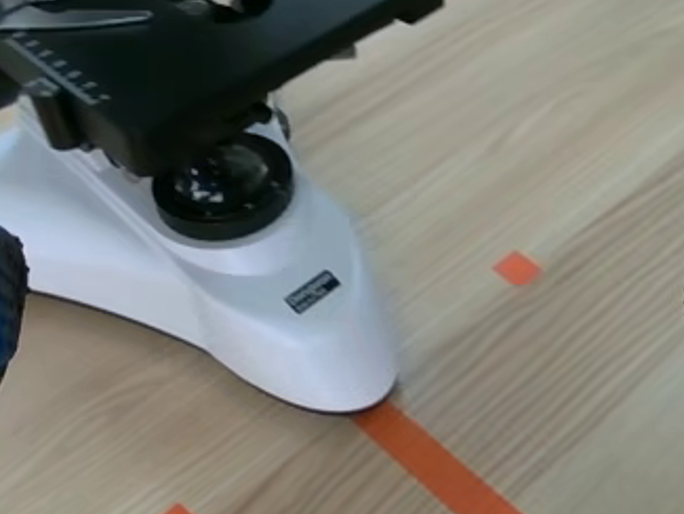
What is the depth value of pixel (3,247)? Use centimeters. About 10.5 centimeters from the camera.
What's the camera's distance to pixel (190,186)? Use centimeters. Somewhere near 35.8 centimeters.
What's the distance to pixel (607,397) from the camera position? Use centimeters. Roughly 37.8 centimeters from the viewpoint.
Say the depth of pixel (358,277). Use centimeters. About 36.6 centimeters from the camera.
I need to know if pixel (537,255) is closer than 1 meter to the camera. Yes.
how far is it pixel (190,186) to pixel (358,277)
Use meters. ~0.084 meters
